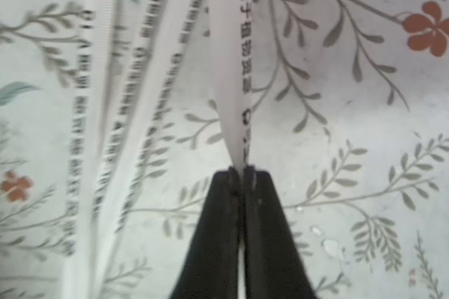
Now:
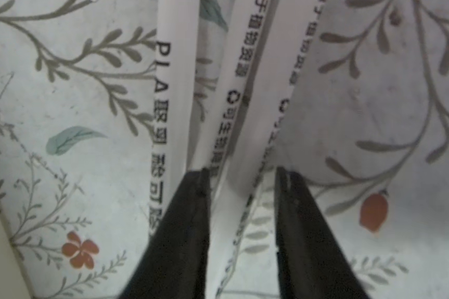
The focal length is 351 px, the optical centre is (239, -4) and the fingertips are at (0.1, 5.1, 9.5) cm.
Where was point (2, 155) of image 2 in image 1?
out of view
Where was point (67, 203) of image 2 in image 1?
[7, 146]
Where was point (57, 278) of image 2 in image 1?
out of view
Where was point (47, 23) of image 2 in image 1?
out of view
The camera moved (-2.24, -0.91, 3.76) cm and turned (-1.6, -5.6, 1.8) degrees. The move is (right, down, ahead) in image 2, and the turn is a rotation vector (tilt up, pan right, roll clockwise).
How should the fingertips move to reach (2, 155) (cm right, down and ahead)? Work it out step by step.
In image 1: out of view, so can't triangulate
Depth by eye: about 12.8 cm
Right of the camera: about -8.7 cm
Down from the camera: about 5.5 cm
From the fingertips = (right, down, depth) - fingertips = (-8.7, 5.5, 12.8) - (0.1, 5.1, 9.5) = (-8.8, 0.4, 3.3) cm
Would closing now pinch that exact spot? no
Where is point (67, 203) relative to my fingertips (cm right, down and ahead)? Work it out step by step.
In image 1: (7, 146)
Lens distortion: small
Corrected for the turn = (7, 146) rotated by (1.6, 5.6, -1.8) degrees = (60, 133)
Disparity in y = 133 - 203 = -70 px
Pixels from centre = 133 - (-4) = 137 px
Depth = (focal length * move down - pixels from centre * move ahead) / disparity = (351 * (-0.91) - 137 * 3.76) / (-70) = (-319.41 - 515.12) / (-70) = -834.53 / (-70) = 11.9 cm
Right of the camera: about -5.8 cm
Down from the camera: about 6.6 cm
From the fingertips = (right, down, depth) - fingertips = (-5.8, 6.6, 11.9) - (0.1, 5.1, 9.5) = (-5.9, 1.5, 2.4) cm
Would closing now pinch that exact spot? no
